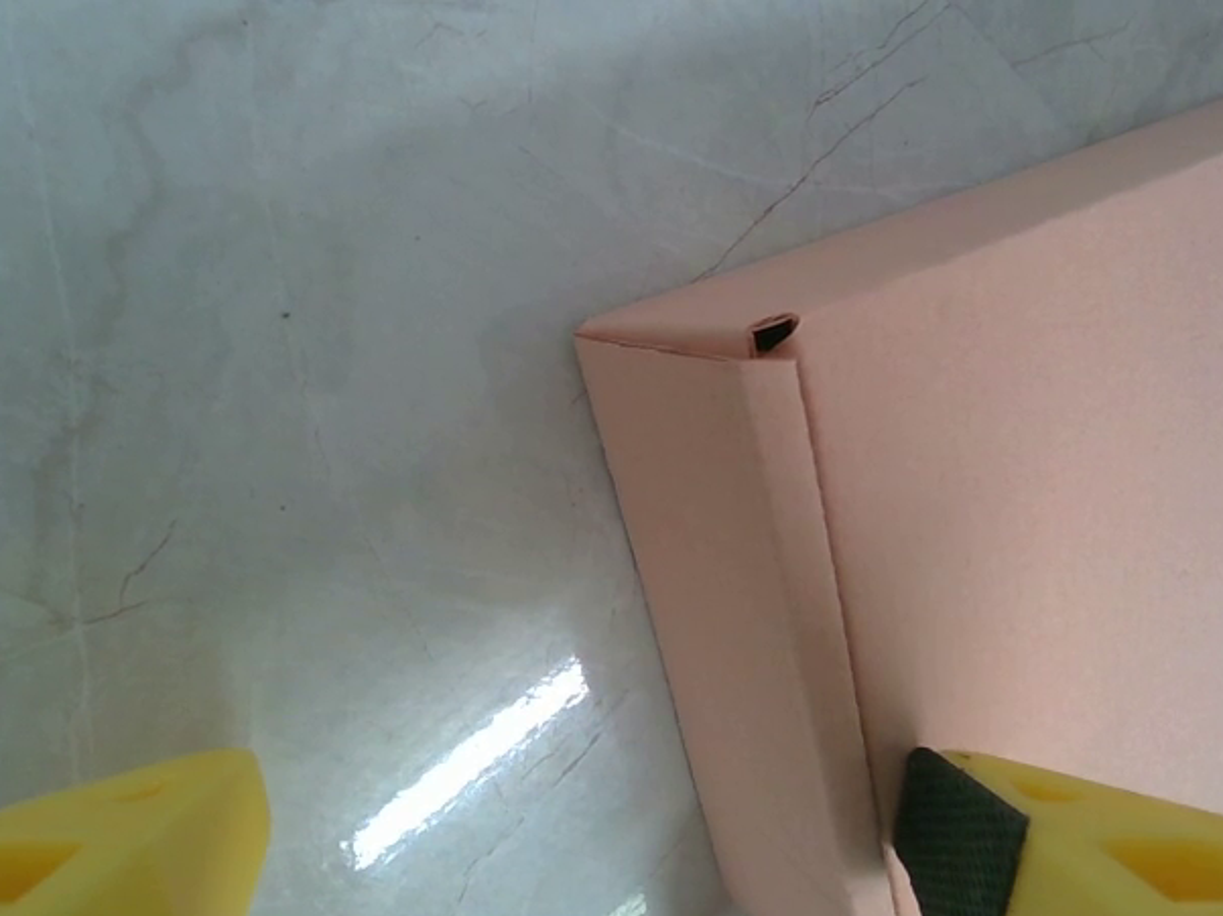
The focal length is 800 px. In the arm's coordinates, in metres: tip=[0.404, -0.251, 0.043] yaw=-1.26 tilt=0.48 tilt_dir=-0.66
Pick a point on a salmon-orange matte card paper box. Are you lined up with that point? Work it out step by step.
Salmon-orange matte card paper box: pixel (937, 516)
Where the gripper would land: (516, 705)
Error right in the image ~ 0.033 m
Error up in the image ~ 0.034 m
Image right, in the arm's axes = (cos(yaw), sin(yaw)) = (cos(-1.26), sin(-1.26)) = (0.306, -0.952)
Image up, in the arm's axes = (-sin(yaw), cos(yaw)) = (0.952, 0.306)
Move = error right * image right + error up * image up = 0.033 * (0.306, -0.952) + 0.034 * (0.952, 0.306) = (0.042, -0.021) m
Target = tip + move = (0.404, -0.251) + (0.042, -0.021) = (0.446, -0.272) m
Length of the move = sqrt(0.042**2 + (-0.021)**2) = 0.047 m
Lined up (within 0.02 m)? 0.047 >= 0.02, so no
